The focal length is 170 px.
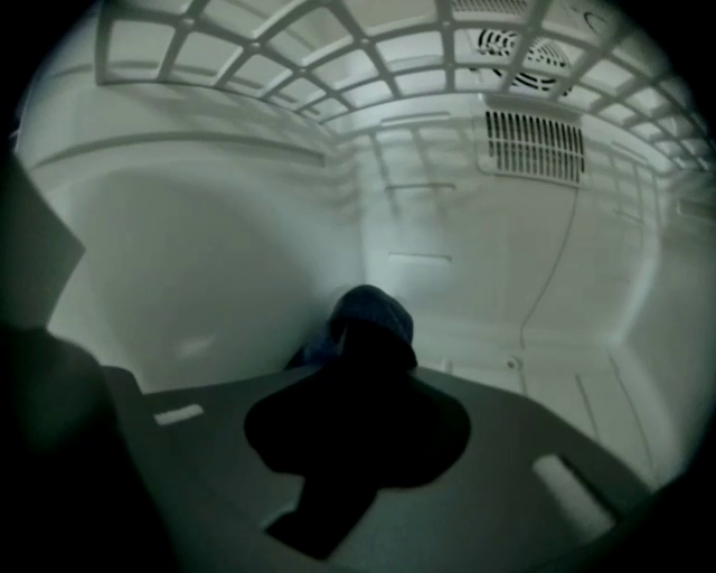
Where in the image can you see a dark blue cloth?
(376, 318)

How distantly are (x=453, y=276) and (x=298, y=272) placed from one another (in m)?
0.129

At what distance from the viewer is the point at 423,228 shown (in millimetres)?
135

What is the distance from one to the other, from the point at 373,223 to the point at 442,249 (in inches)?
2.61

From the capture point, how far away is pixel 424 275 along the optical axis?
5.96 inches

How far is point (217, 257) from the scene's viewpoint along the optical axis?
0.067m

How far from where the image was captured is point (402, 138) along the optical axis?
0.365ft

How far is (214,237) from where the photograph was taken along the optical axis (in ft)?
0.209

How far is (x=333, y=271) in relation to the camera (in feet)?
0.468

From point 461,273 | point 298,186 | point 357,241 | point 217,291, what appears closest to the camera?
point 217,291

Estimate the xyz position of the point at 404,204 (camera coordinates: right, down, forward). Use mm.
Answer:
(38, -63, 134)

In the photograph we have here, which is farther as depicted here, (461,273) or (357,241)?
(357,241)

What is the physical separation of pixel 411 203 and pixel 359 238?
0.058 m

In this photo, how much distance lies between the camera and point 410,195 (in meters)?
0.129

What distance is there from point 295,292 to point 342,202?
3.47 inches

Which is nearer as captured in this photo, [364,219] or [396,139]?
[396,139]

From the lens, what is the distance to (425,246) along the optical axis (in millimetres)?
141

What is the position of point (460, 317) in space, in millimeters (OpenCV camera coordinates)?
(100, 38, 149)
